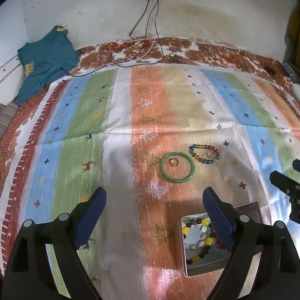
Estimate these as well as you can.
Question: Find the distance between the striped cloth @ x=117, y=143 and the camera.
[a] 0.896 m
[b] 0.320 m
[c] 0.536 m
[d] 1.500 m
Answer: [b] 0.320 m

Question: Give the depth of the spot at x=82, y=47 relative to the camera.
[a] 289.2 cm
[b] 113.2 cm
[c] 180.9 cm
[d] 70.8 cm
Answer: [d] 70.8 cm

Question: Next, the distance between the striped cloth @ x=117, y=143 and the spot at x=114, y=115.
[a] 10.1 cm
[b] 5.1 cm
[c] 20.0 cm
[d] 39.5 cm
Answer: [a] 10.1 cm

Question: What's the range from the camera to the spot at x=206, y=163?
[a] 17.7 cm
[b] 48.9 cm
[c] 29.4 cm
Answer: [c] 29.4 cm

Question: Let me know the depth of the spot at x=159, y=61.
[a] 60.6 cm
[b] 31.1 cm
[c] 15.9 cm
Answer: [a] 60.6 cm

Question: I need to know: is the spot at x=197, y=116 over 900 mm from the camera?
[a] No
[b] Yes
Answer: [a] No

